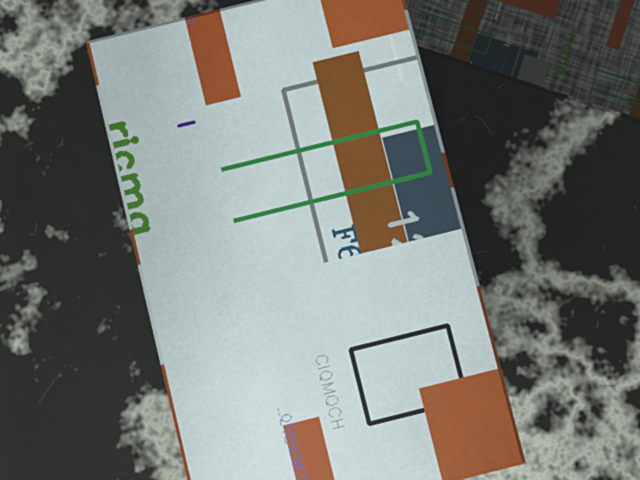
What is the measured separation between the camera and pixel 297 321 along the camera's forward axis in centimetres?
17.0

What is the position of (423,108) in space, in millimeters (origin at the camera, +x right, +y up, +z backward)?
(20, 25, -173)

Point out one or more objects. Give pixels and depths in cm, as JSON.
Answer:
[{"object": "box", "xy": [303, 246], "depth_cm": 17.1}]

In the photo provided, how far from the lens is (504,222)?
1.052 feet

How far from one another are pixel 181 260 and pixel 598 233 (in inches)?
7.67

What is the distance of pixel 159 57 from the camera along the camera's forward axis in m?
0.175

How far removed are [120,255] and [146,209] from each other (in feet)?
0.505

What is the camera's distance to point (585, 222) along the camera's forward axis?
0.321 meters

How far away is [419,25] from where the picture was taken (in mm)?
1201

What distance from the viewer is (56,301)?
32.0 centimetres

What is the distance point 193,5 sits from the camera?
12.90 inches

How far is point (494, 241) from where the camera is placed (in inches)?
12.61

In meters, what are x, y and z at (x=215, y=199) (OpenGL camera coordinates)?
(-0.020, 0.008, -0.172)

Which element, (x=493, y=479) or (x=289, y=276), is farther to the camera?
(x=493, y=479)

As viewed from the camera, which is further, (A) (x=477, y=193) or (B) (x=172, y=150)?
(A) (x=477, y=193)

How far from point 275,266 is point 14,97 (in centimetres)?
19.3
